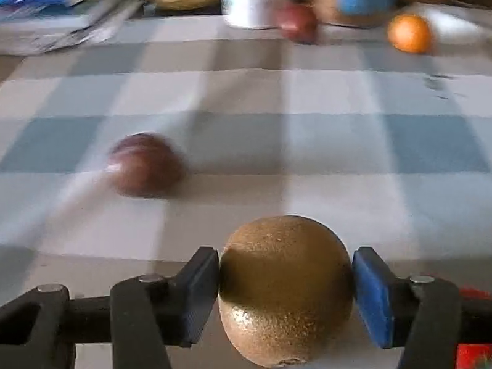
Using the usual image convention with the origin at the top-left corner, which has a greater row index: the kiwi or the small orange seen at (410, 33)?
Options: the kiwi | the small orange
the kiwi
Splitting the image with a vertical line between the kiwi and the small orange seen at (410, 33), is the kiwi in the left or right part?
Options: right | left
left
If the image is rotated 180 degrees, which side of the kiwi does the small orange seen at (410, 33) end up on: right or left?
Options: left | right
left
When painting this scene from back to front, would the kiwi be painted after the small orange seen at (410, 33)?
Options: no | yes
yes
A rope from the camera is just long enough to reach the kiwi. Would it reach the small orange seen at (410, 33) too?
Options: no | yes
no
